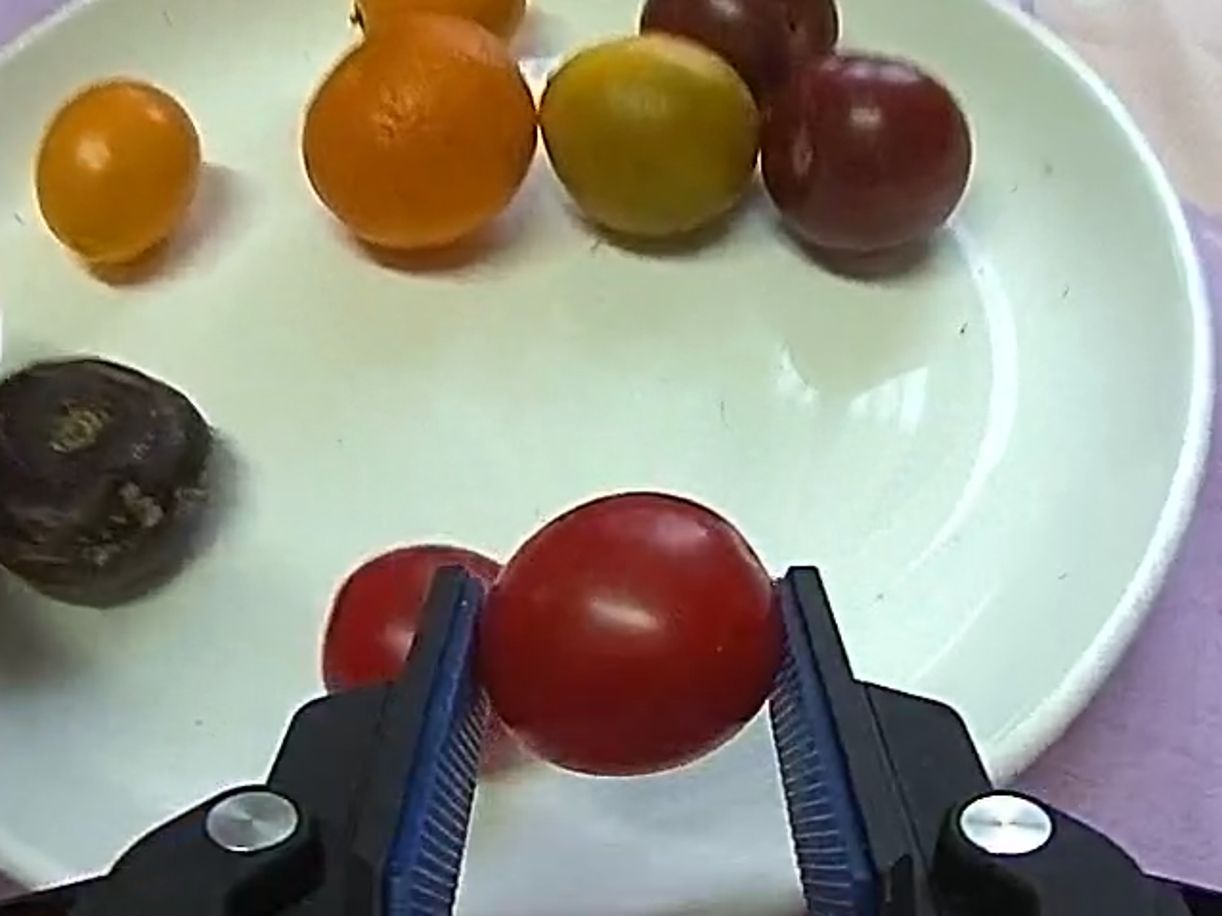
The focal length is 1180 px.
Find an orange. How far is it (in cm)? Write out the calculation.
Pixel: (423, 119)
Edge pixels: (342, 220), (505, 47)
Apparent size = √((505 − 342)² + (220 − 47)²) = 238 px
Actual size ≈ 4.4 cm
Distance from the camera = focal length × actual size / apparent size = 1180 × 4.4 / 238 = 21.8 cm
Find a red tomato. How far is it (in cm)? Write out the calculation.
Pixel: (635, 620)
Edge pixels: (480, 634), (781, 634)
Apparent size = 781 − 480 = 301 px
Actual size ≈ 2.8 cm
Distance from the camera = focal length × actual size / apparent size = 1180 × 2.8 / 301 = 11.0 cm
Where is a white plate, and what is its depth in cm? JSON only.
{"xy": [976, 438], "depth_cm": 19.1}
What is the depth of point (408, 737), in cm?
8.9
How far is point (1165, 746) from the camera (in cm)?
15.8
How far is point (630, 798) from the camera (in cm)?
15.1
